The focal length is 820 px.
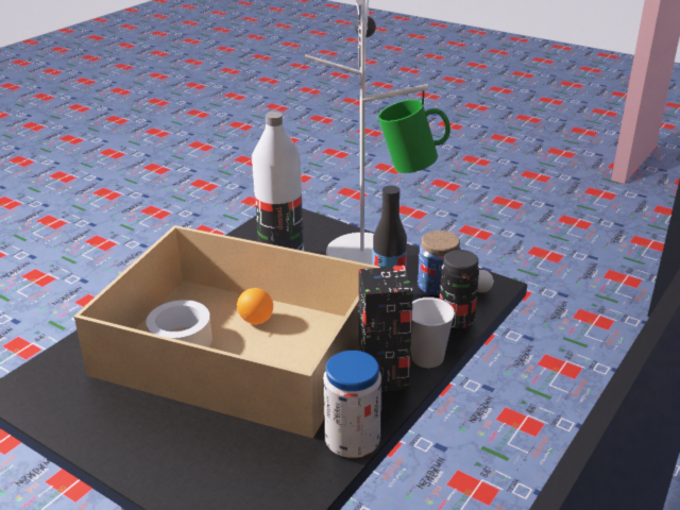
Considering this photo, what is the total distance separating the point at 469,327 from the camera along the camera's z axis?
4.709ft

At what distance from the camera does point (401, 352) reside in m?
1.258

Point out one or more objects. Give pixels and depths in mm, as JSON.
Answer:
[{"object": "box", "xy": [387, 322], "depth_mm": 1224}, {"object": "jar", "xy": [435, 258], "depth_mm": 1471}]

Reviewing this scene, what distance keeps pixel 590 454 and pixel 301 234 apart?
36.65 inches

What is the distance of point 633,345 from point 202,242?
34.22 inches

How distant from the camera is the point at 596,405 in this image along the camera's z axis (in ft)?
2.501

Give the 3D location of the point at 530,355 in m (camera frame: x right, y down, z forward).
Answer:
(0.652, 0.343, 2.799)

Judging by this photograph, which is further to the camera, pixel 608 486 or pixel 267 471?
pixel 267 471

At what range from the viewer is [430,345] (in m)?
1.313

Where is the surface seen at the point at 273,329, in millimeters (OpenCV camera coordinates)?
(-116, 131, 1431)

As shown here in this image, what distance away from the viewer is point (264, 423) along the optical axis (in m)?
1.236

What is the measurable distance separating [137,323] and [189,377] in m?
0.243

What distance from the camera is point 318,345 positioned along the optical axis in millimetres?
1392

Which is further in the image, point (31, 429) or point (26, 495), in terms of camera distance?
point (26, 495)

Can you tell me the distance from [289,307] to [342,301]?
106mm

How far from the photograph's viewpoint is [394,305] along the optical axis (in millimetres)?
1209

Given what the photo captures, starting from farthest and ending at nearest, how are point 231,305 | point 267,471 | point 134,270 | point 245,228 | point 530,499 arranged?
point 530,499 → point 245,228 → point 231,305 → point 134,270 → point 267,471

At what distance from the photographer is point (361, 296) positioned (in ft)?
4.061
